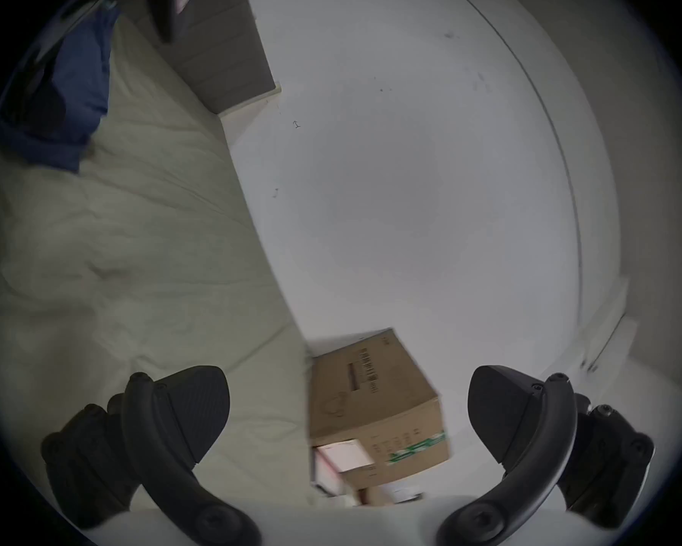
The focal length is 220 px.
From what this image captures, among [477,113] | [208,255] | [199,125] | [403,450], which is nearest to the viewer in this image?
[208,255]

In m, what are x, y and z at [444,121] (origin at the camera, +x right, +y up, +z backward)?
(0.614, 0.900, -0.986)

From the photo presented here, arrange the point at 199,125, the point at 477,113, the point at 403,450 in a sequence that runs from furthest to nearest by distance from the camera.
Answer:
the point at 477,113
the point at 403,450
the point at 199,125

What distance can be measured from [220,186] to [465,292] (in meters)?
1.38

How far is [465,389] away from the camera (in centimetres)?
132.3

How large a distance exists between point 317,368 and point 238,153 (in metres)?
1.25

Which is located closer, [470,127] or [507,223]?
[470,127]

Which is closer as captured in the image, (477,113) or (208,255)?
(208,255)

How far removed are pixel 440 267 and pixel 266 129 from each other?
48.56 inches

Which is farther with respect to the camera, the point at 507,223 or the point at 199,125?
the point at 507,223

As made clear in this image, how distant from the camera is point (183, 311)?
0.34 meters

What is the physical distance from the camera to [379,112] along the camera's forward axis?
0.97 meters

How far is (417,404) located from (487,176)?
1.31 meters

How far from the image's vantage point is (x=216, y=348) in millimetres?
391

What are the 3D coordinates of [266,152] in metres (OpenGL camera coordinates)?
(-0.398, 0.634, -0.988)

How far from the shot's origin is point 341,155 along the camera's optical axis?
3.326ft

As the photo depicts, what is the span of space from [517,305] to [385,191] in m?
1.25

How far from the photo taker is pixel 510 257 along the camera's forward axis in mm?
1151

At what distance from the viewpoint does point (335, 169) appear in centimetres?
102.7

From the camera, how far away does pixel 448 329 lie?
3.997ft

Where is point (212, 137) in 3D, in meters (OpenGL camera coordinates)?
(-0.563, 0.581, -0.707)

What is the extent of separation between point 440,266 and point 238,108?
4.779 feet

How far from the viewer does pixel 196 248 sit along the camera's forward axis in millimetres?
448
